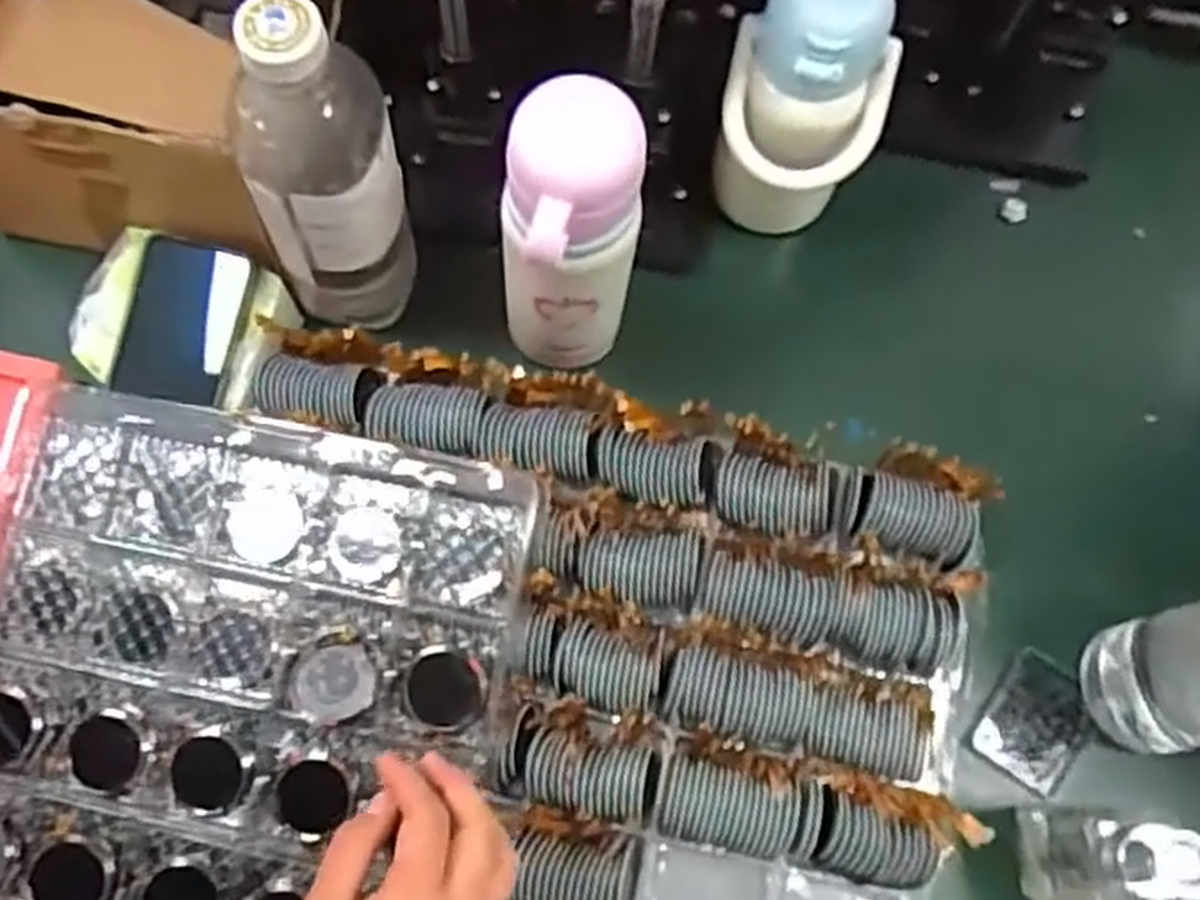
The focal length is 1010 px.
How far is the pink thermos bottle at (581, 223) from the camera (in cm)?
54.9
